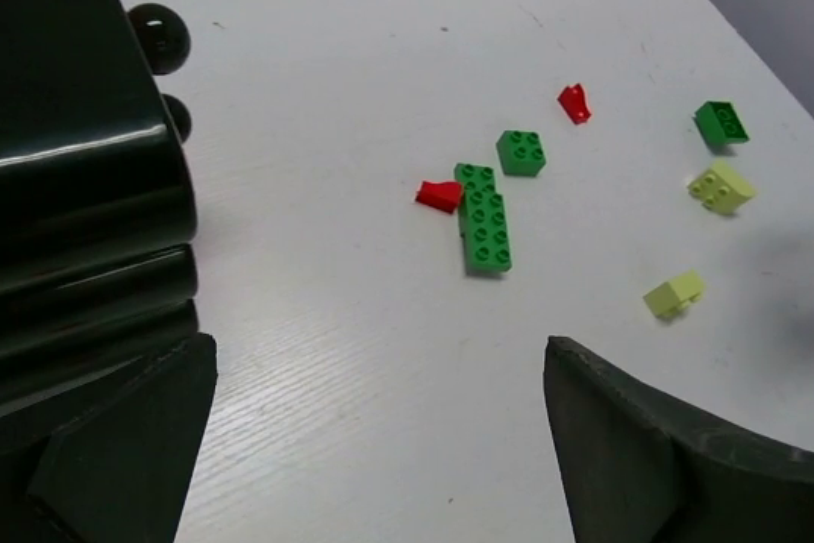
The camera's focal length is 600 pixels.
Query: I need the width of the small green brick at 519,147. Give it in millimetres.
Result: 37 millimetres
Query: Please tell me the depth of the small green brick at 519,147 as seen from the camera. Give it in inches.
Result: 19.2 inches
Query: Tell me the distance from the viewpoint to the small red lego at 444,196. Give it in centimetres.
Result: 45.4 centimetres
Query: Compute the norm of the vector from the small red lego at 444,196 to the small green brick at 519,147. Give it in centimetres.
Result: 8.5 centimetres
